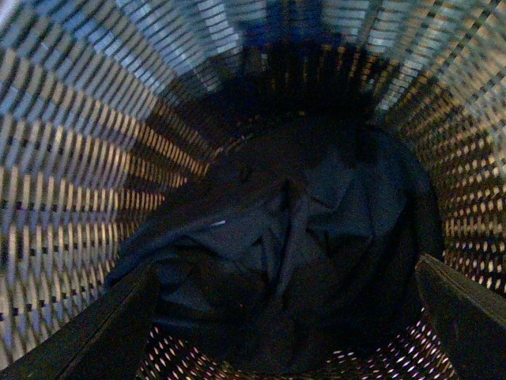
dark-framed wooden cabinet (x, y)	No dark-framed wooden cabinet in this image.
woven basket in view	Yes.
